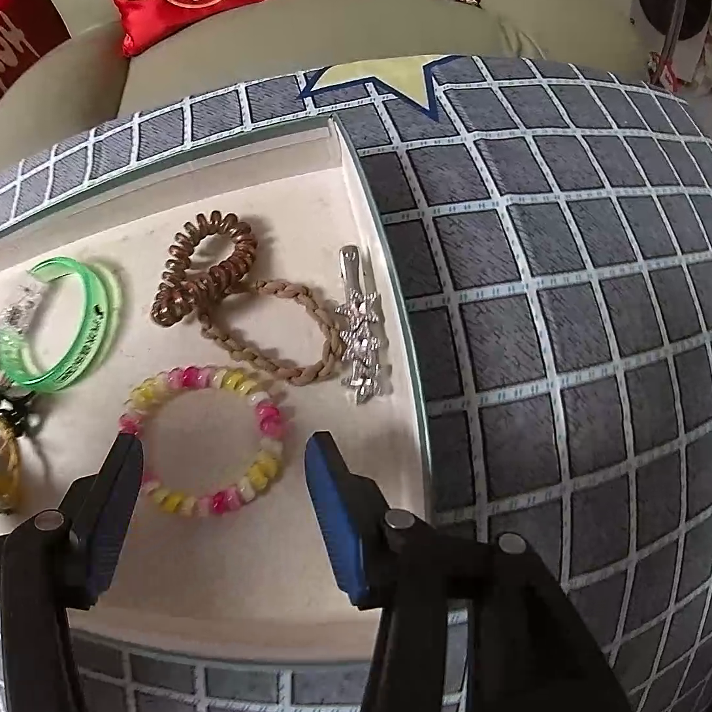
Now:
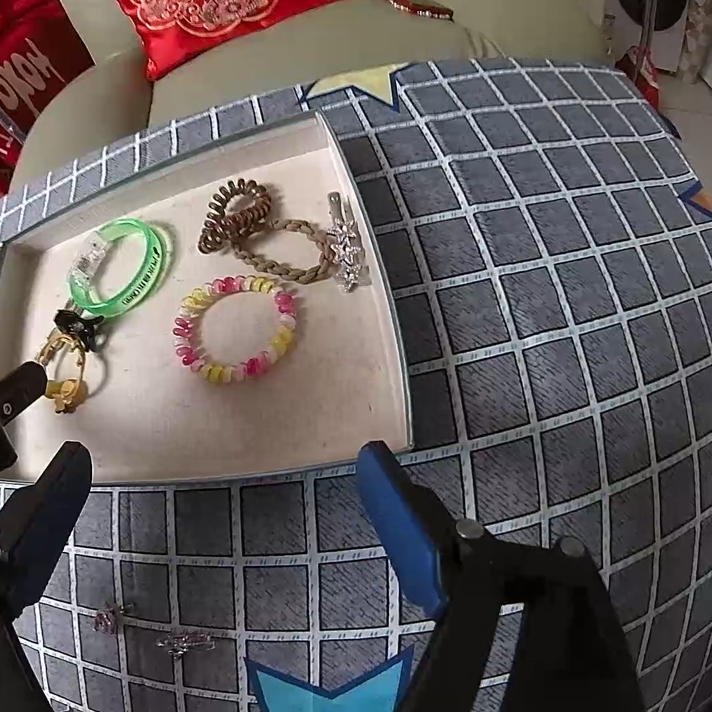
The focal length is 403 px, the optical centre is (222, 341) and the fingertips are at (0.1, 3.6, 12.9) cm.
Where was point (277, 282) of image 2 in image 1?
[259, 380]
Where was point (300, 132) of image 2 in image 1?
[302, 145]
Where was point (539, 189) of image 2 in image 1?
[613, 257]
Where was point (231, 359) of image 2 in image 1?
[193, 486]
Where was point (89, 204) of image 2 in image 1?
[27, 229]
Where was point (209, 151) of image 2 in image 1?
[176, 167]
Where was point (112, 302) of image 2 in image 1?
[43, 377]
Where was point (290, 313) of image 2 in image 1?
[275, 435]
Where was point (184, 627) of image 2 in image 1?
out of view
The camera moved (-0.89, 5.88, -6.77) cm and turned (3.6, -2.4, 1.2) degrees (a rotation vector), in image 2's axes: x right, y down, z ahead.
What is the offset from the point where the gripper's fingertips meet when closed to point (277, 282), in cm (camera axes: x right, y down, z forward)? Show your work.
Match in image 1: (259, 380)
Lens distortion: small
With the camera's turn undone = (259, 380) rotated by (-3.6, 2.4, -1.2) degrees = (278, 405)
Parallax in y = 405 − 282 = 123 px
Pixels from centre = 405 − 341 = 64 px
Depth = (focal length × move down − pixels from centre × move ahead) ÷ parallax = (403 × 5.88 − 64 × (-6.77)) ÷ 123 = (2369.64 − (-433.28)) ÷ 123 = 2802.92 ÷ 123 = 22.8 cm
Right of the camera = (x − centre x) × depth ÷ focal length = (277 − 222) × 22.8 ÷ 403 = 3.1 cm
Down from the camera = (y − centre y) × depth ÷ focal length = (282 − 341) × 22.8 ÷ 403 = -3.3 cm
Offset = (right, down, depth) − fingertips = (3.1, -3.3, 22.8) − (0.1, 3.6, 12.9) = (3.0, -6.9, 9.9) cm
If I closed now, would that point be between the fingertips? no
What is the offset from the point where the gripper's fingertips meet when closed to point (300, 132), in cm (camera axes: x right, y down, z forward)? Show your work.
Match in image 1: (302, 145)
Lens distortion: too large to triangulate
Depth ≈ 23.8 cm
Right of the camera ≈ 5.2 cm
Down from the camera ≈ -13.9 cm
Offset = (right, down, depth) − fingertips = (5.2, -13.9, 23.8) − (0.1, 3.6, 12.9) = (5.1, -17.5, 10.9) cm
If I closed now, would that point be between the fingertips? no
